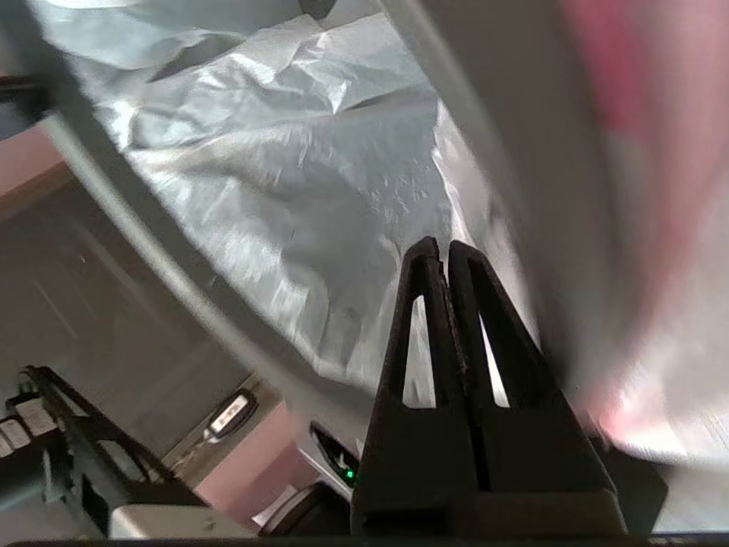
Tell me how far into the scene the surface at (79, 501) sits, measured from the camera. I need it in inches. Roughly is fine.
21 in
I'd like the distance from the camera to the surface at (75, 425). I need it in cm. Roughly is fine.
53 cm
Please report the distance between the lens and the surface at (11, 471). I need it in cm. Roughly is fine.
51 cm
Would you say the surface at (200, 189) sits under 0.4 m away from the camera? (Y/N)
Y
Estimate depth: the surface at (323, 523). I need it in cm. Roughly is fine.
52 cm
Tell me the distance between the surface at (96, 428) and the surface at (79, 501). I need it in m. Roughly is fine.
0.08 m
